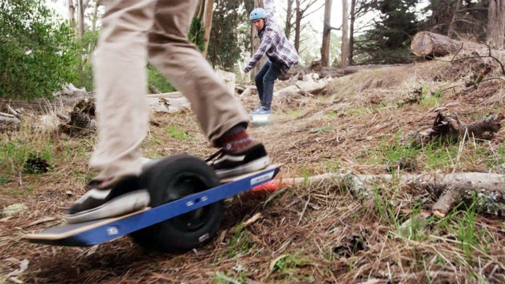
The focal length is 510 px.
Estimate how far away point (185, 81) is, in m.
1.691
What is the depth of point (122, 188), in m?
1.446
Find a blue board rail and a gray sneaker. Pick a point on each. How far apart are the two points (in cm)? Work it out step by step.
Blue board rail: at (146, 215), depth ≈ 145.0 cm
Gray sneaker: at (109, 200), depth ≈ 143.1 cm
Difference across the image ≈ 11.0 cm
Depth difference = 145.0 - 143.1 = 1.9 cm
Distance = sqrt(difference across the image^2 + depth difference^2) = sqrt(11.0^2 + 1.9^2) = 11.2 cm
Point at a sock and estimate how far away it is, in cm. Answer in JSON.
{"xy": [235, 139], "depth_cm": 173.1}
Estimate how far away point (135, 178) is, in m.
1.469
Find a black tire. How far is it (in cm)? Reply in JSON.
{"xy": [175, 188], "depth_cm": 155.9}
